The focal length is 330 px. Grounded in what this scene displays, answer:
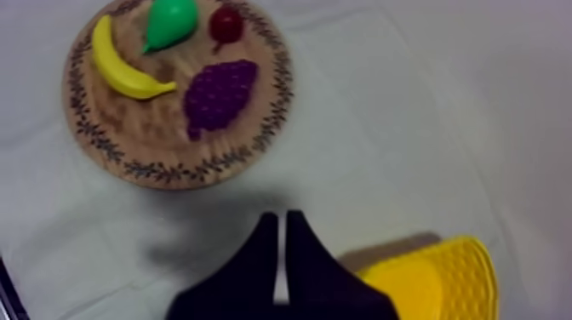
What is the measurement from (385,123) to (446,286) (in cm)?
25.4

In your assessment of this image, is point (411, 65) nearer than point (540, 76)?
No

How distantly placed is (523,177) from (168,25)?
57.0 cm

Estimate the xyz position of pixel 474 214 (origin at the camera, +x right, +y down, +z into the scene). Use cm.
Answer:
(29.3, 8.8, 48.0)

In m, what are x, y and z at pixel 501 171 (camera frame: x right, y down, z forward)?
(0.346, 0.017, 0.477)

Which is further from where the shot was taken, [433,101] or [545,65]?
[433,101]

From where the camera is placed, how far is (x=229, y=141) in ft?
1.245

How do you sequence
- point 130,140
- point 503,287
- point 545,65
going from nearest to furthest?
point 130,140 < point 545,65 < point 503,287

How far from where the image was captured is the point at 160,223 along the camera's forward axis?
344 millimetres

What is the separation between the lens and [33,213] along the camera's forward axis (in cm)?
29.5

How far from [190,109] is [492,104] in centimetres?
44.8

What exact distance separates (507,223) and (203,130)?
0.518 meters

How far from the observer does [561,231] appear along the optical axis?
41.7 cm

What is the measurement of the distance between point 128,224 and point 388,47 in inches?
18.03

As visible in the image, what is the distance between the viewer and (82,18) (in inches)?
14.27

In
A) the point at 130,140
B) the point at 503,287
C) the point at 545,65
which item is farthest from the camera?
the point at 503,287

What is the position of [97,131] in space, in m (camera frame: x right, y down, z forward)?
(-0.231, -0.035, 0.335)

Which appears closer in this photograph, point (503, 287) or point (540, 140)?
point (540, 140)

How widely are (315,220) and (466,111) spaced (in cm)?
31.8

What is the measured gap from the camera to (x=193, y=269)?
0.343 metres

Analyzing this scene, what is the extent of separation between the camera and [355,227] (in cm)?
41.3

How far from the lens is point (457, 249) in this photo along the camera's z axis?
374mm

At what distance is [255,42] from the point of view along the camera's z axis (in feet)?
1.386
